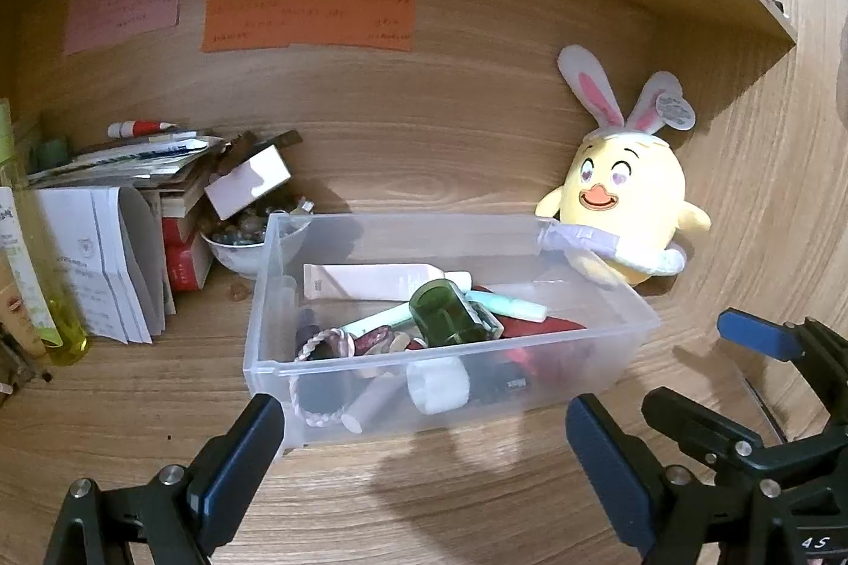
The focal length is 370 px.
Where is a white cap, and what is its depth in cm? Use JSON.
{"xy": [437, 380], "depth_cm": 18.5}
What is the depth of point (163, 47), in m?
0.226
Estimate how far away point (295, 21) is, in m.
0.260
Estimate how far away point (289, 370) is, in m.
0.151
